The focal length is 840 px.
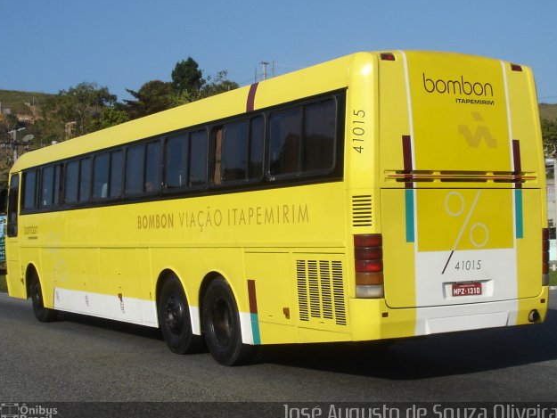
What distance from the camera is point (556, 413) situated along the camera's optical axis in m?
7.28

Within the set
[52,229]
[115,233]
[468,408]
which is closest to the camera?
[468,408]

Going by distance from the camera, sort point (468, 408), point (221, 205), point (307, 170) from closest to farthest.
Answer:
point (468, 408) → point (307, 170) → point (221, 205)

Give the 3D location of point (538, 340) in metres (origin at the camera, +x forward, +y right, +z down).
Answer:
(11.88, 3.67, 1.86)

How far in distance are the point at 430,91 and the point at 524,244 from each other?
197cm

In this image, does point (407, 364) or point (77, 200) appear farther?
point (77, 200)

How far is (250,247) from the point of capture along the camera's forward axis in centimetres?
975

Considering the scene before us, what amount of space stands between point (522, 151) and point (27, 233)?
11494 millimetres

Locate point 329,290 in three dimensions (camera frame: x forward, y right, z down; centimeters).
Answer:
(841, 51, 82)

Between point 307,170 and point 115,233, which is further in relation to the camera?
point 115,233

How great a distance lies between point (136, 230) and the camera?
41.6ft

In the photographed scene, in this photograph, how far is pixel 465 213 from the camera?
862 centimetres

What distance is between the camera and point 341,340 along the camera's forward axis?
324 inches

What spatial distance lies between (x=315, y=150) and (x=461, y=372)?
304 centimetres

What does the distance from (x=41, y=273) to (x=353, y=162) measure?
10.4m

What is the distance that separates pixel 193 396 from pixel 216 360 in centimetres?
210

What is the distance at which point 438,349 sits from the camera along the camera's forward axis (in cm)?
1134

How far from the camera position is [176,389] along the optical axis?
8.94m

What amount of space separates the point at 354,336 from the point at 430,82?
269cm

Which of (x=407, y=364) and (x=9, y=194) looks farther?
(x=9, y=194)

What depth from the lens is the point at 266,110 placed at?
31.5 ft

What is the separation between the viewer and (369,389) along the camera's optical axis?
855 centimetres

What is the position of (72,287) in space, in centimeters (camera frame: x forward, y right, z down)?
(1522, -372, 142)
